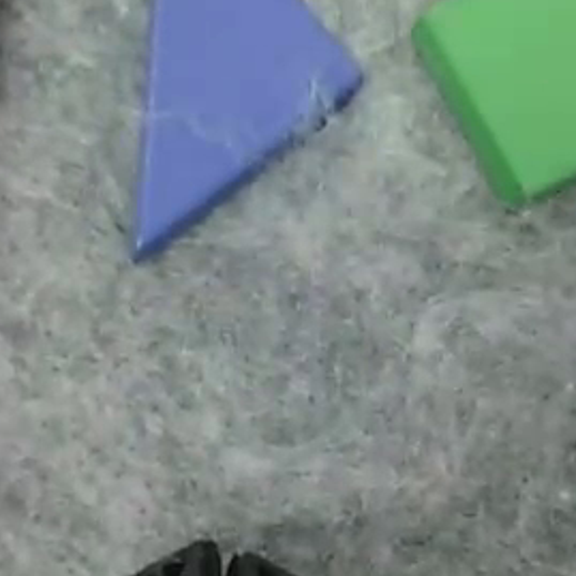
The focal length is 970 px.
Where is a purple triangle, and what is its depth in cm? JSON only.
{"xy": [221, 58], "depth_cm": 15.6}
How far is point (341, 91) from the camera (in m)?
0.16
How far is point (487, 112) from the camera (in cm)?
16.2
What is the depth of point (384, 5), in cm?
17.1
